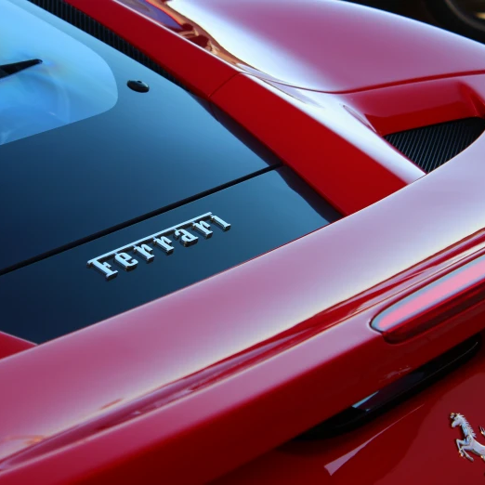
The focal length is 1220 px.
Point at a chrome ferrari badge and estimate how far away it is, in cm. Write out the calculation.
Pixel: (156, 242)
Edge pixels: (87, 266), (221, 219)
Apparent size = sqrt((221 - 87)**2 + (266 - 219)**2) = 142 px
True size ~ 16.0 cm
Depth = focal length * true size / apparent size = 1220 * 16.0 / 142 = 137.5 cm
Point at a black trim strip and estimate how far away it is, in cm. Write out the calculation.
Pixel: (395, 392)
Edge pixels: (294, 439), (478, 344)
Apparent size = sqrt((478 - 294)**2 + (439 - 344)**2) = 207 px
True size ~ 22.2 cm
Depth = focal length * true size / apparent size = 1220 * 22.2 / 207 = 130.8 cm
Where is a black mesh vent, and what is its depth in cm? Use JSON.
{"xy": [438, 141], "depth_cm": 174.6}
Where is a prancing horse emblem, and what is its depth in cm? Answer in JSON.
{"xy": [475, 444], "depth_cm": 131.0}
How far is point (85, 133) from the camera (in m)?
1.536
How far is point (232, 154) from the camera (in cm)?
157.8
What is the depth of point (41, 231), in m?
1.374
